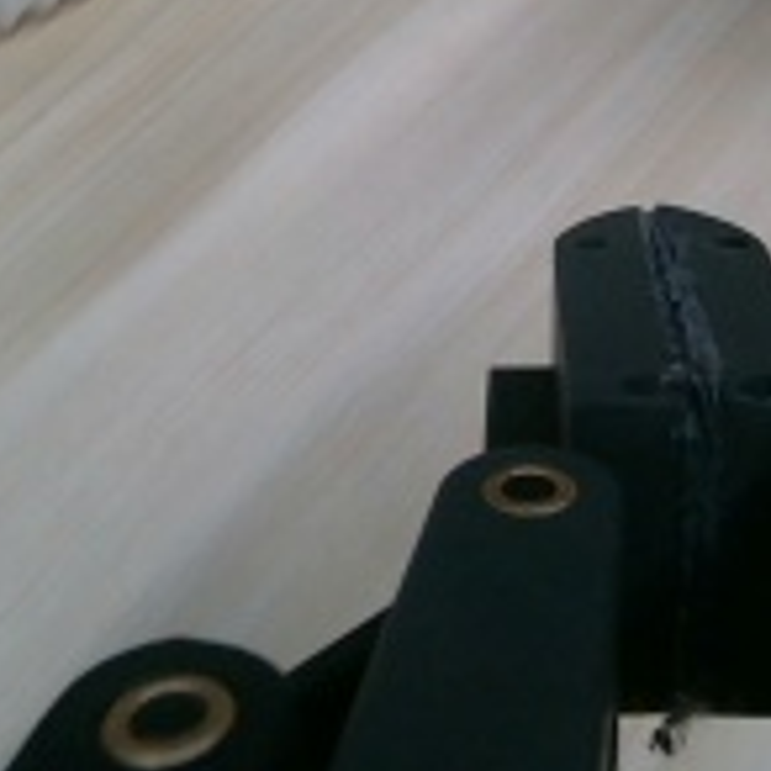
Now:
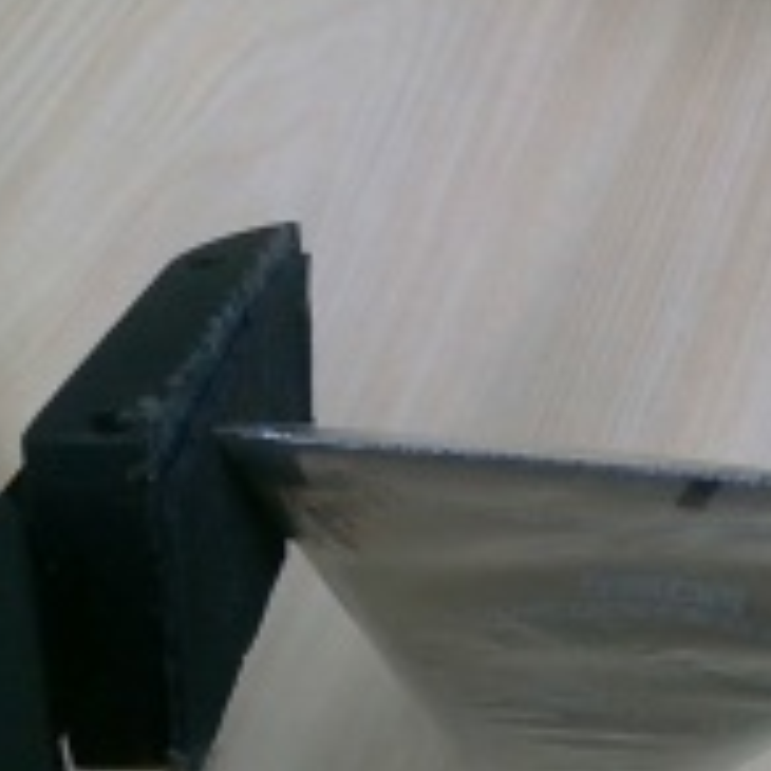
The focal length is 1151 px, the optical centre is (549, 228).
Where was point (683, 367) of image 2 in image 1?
out of view
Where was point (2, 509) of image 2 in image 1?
on the gripper
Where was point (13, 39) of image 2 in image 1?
out of view
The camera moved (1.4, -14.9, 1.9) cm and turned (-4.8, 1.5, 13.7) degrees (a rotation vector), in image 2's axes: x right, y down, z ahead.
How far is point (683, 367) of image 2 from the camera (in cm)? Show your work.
In image 1: out of view, so can't triangulate
Estimated depth ≈ 24.3 cm
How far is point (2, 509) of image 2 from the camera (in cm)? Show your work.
In image 1: it moves with the camera, so can't triangulate
Estimated depth ≈ 6.9 cm
